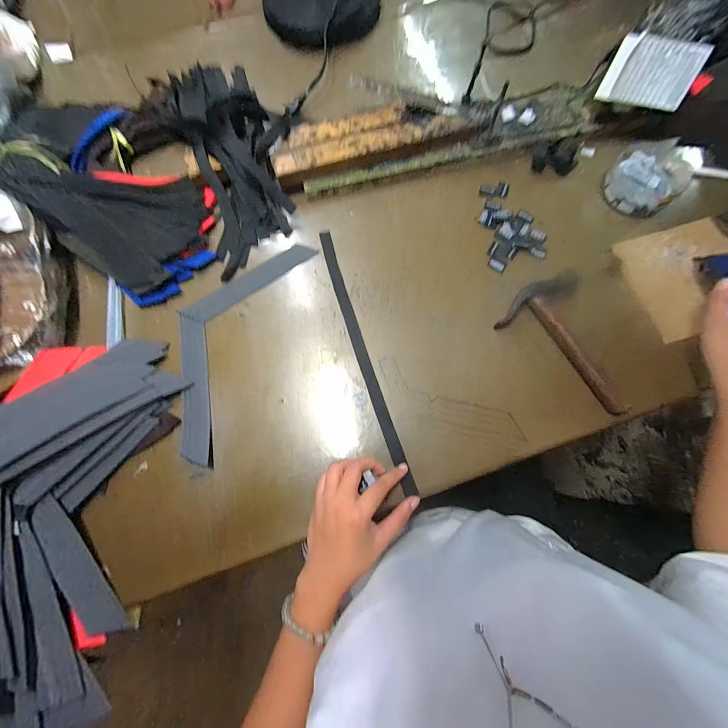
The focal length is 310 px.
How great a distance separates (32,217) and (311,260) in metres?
0.334

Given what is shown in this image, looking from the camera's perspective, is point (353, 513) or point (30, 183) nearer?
point (353, 513)

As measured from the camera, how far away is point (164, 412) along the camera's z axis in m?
0.366

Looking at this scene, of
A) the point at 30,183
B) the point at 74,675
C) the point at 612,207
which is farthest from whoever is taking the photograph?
the point at 612,207

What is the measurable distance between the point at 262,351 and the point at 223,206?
8.76 inches

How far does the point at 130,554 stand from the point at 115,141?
550 mm

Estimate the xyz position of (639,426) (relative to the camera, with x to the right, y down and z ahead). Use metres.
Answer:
(0.498, 0.114, 0.554)

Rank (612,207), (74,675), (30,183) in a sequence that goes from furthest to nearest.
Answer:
(612,207) → (30,183) → (74,675)

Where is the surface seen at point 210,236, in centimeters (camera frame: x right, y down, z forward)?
(-21.5, -17.8, 43.0)

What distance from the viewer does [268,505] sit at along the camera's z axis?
0.353 metres

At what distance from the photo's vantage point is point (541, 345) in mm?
400

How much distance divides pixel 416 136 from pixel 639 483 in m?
0.734

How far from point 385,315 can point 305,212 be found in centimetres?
19.9

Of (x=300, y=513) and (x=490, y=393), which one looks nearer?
(x=300, y=513)

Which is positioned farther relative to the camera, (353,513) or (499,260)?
(499,260)

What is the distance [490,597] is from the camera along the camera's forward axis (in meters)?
0.248

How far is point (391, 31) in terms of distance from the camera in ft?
1.939

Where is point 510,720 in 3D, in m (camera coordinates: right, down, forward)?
(0.079, 0.191, 0.165)

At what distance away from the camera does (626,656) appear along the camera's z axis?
0.188 meters

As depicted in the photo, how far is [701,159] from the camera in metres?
0.497

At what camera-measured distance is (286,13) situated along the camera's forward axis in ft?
1.787

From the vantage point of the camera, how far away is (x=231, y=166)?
41.0cm

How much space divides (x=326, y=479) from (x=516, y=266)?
1.243ft
